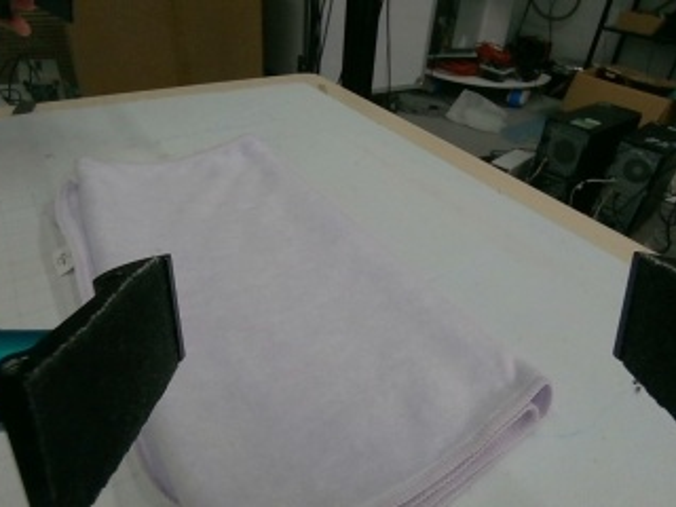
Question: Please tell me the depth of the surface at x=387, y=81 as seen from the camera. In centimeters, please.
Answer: 257.6 centimeters.

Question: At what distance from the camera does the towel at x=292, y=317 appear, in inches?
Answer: 11.3 inches.

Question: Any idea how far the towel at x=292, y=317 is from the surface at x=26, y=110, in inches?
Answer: 19.0 inches.

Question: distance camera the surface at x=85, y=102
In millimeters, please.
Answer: 587 millimeters.

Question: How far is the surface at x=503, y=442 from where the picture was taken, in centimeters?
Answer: 23.1 centimeters.

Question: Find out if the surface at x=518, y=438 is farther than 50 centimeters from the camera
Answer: No.

